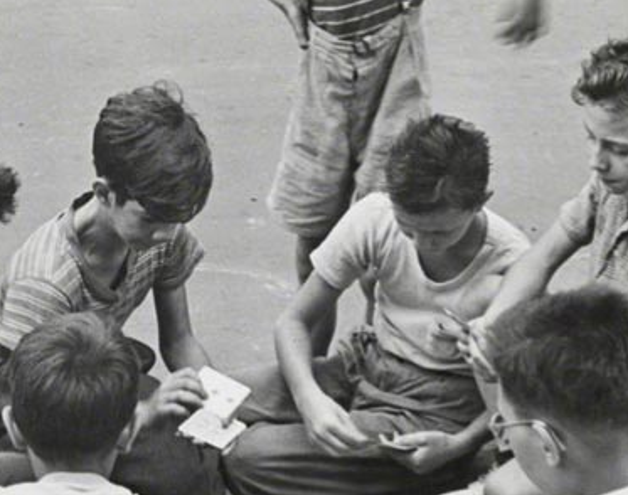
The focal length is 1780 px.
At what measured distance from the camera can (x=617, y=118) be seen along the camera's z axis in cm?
392

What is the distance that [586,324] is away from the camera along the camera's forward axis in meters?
2.83

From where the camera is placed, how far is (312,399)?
4318mm

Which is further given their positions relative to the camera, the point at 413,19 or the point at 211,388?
the point at 413,19

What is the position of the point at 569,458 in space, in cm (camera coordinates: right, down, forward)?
(40, 33, 279)

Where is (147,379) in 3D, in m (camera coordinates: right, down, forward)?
(-0.42, 0.33, 4.50)

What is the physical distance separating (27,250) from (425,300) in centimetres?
99

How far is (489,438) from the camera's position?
4411mm

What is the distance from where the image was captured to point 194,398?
391 cm

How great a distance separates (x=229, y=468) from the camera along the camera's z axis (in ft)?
14.4

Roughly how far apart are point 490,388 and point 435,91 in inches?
143

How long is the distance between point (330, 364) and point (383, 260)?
0.45 metres

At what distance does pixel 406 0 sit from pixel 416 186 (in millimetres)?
896

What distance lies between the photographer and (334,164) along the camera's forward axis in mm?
4866

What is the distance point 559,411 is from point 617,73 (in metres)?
1.30

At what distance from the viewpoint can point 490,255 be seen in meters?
4.40

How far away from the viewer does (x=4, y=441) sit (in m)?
4.27

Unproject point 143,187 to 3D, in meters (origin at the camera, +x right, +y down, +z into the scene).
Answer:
(-0.38, -0.13, 3.98)

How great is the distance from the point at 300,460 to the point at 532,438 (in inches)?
62.6
